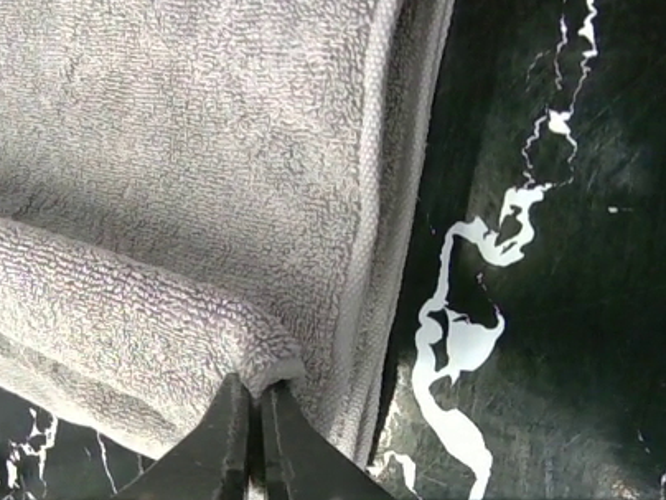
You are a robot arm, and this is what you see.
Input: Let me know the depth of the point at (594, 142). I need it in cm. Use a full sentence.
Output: Relative to the camera, the point at (594, 142) sits at a depth of 16.0 cm.
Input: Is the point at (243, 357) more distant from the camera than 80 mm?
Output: yes
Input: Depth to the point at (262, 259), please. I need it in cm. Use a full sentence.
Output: The point at (262, 259) appears at a camera distance of 17.7 cm.
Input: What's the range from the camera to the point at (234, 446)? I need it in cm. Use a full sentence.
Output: The point at (234, 446) has a depth from the camera of 9.8 cm.
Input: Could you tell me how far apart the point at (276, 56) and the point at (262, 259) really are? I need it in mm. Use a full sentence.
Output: The actual distance between the point at (276, 56) and the point at (262, 259) is close to 52 mm.
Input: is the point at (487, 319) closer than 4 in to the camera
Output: no
